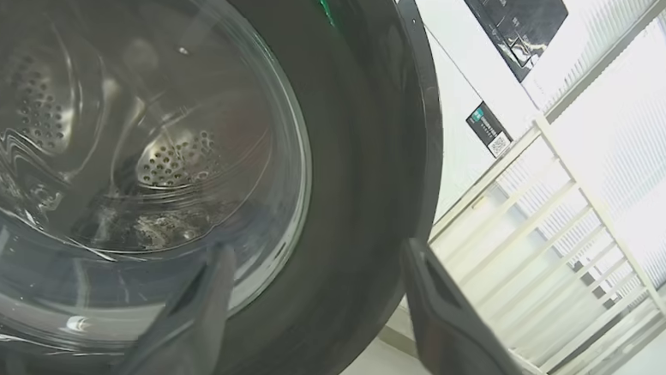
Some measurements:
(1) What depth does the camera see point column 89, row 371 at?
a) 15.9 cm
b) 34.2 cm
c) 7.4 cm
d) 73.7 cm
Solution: b
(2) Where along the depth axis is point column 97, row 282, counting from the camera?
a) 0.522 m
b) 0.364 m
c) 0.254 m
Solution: b
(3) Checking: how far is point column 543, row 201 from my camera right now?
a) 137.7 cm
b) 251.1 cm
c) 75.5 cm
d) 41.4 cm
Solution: a
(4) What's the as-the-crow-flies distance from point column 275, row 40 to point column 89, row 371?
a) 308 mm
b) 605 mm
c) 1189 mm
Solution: a
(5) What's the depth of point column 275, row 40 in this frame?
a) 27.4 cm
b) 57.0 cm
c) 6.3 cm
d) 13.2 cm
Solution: a
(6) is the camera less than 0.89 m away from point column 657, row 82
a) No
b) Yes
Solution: a
